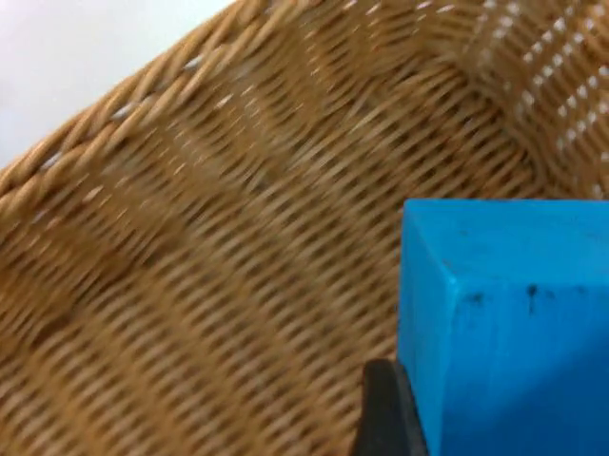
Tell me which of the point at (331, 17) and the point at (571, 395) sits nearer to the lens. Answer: the point at (571, 395)
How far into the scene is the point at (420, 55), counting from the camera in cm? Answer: approx. 21.4 cm
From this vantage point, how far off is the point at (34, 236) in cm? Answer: approx. 18.8 cm
